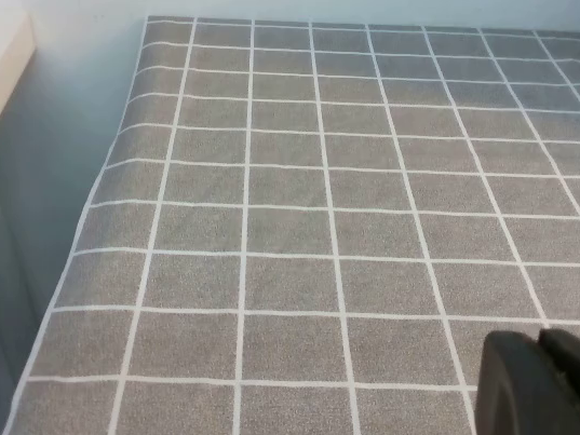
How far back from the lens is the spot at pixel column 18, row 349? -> 78.4 cm.
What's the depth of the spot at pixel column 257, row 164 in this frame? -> 40.1 cm.
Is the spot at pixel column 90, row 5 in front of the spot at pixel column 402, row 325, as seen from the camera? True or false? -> False.
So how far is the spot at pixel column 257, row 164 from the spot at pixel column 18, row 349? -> 52.6 cm.
